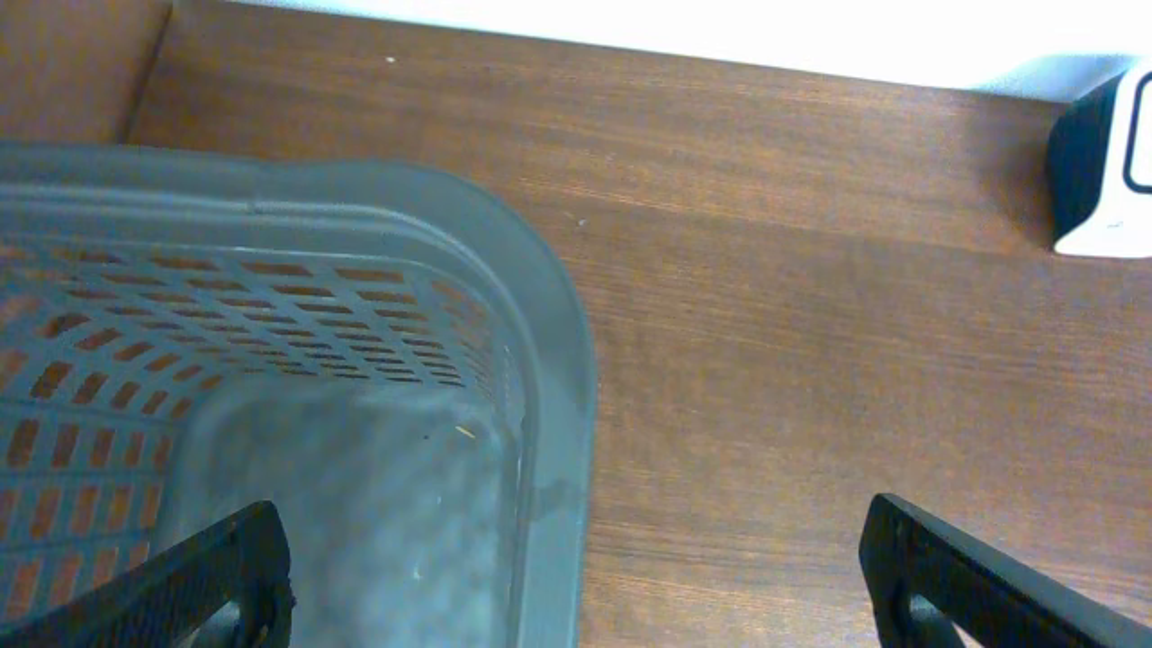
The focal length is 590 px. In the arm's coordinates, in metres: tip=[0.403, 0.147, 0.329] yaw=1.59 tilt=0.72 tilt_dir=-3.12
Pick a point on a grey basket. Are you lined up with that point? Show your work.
Grey basket: pixel (297, 339)
Going straight down, the gripper lands at: (574, 513)
Gap right in the picture: about -0.155 m
Gap up in the picture: about 0.083 m
Picture right, in the arm's axes = (cos(yaw), sin(yaw)) = (cos(1.59), sin(1.59)) = (-0.019, 1.000)
Picture up, in the arm's axes = (-sin(yaw), cos(yaw)) = (-1.000, -0.019)
Move = gap right * picture right + gap up * picture up = -0.155 * (-0.019, 1.000) + 0.083 * (-1.000, -0.019) = (-0.080, -0.157) m
New position = tip + move = (0.403, 0.147) + (-0.080, -0.157) = (0.323, -0.010) m
Distance to move = sqrt((-0.080)^2 + (-0.157)^2) = 0.176 m
Lined up (within 0.02 m)? 0.176 >= 0.02, so no
